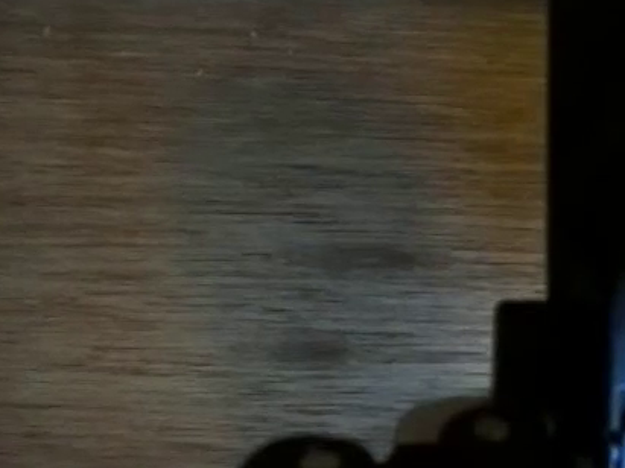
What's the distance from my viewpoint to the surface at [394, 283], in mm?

approximately 254 millimetres

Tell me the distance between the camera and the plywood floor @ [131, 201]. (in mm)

approximately 253 millimetres

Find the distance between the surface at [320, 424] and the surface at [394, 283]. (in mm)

approximately 37 millimetres

